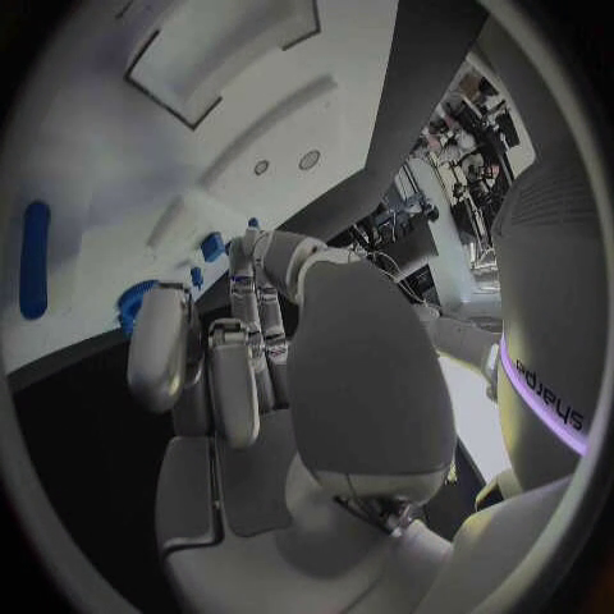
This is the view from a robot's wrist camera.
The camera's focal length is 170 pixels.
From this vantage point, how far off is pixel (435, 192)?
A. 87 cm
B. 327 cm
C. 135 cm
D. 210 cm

D. 210 cm

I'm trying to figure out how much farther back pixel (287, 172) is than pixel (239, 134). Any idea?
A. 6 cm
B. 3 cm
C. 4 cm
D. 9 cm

A. 6 cm

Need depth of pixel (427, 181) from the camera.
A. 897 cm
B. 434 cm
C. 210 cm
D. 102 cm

C. 210 cm

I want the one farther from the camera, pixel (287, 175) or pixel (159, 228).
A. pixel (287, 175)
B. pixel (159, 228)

A. pixel (287, 175)

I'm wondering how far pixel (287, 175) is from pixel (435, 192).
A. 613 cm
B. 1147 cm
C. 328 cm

C. 328 cm

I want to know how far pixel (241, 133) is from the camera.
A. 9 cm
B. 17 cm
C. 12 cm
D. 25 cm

A. 9 cm

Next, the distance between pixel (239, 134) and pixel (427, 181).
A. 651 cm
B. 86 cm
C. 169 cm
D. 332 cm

D. 332 cm

